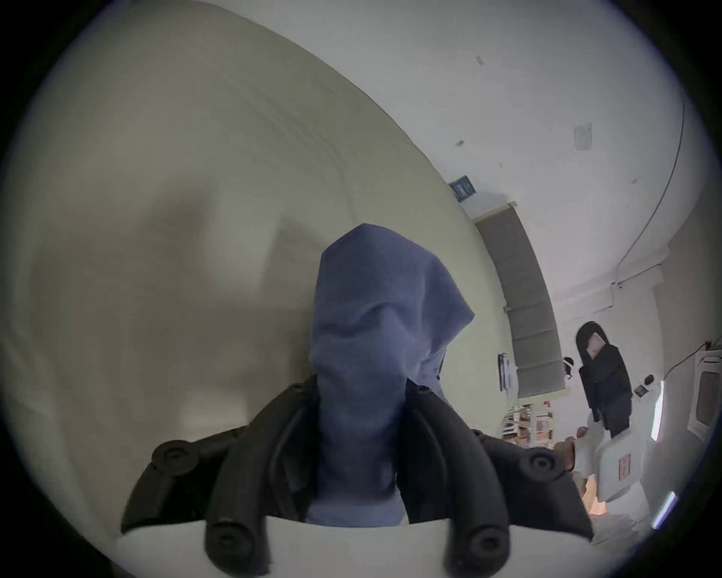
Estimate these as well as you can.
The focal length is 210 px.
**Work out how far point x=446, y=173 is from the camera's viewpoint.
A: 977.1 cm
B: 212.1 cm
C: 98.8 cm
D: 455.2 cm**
C: 98.8 cm

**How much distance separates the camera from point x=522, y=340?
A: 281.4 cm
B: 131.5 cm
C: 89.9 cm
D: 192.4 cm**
C: 89.9 cm

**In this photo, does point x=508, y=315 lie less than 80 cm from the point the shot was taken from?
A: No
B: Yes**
A: No

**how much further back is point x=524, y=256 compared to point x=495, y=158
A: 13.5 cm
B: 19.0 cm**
A: 13.5 cm

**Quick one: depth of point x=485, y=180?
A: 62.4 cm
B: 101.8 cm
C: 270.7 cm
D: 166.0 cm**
B: 101.8 cm

